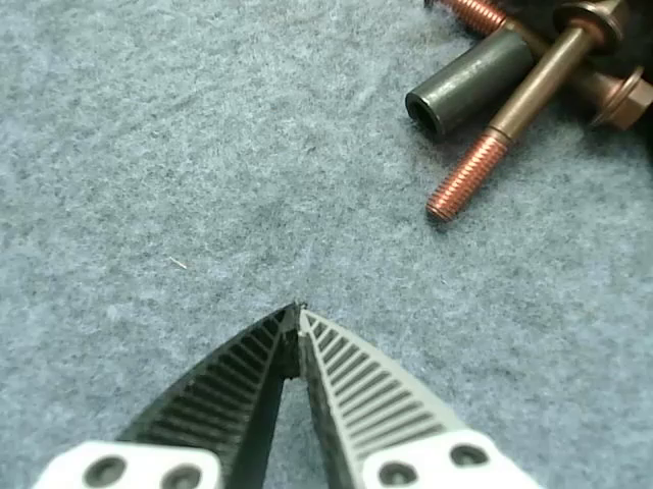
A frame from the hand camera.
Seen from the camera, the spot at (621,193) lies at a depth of 0.14 m.
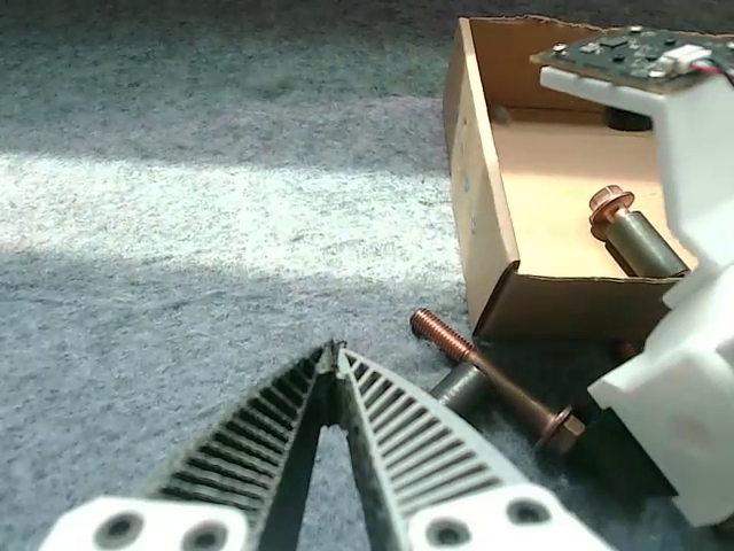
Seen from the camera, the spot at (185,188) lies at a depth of 0.25 m.
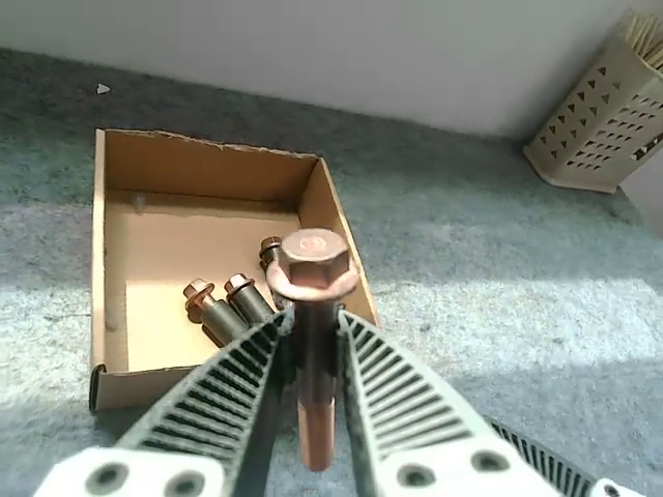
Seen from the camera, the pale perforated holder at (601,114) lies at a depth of 0.48 m.
